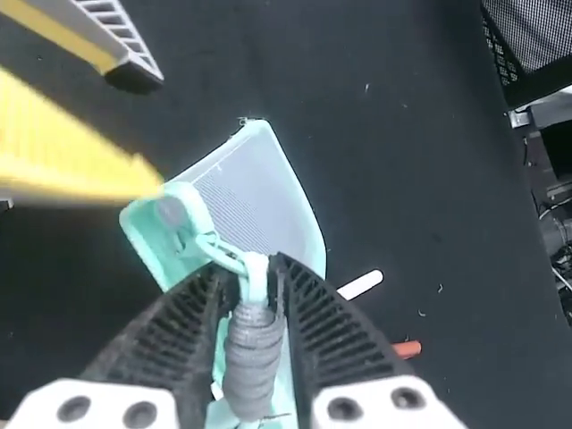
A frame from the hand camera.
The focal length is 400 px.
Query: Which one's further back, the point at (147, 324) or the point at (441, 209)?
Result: It's the point at (441, 209).
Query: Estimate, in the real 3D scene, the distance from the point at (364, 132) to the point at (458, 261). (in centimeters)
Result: The distance is about 16 centimeters.
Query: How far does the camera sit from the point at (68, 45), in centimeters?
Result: 13 centimeters, roughly.
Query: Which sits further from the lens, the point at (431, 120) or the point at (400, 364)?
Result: The farther one is the point at (431, 120).
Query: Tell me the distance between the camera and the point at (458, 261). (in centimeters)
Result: The depth is 41 centimeters.
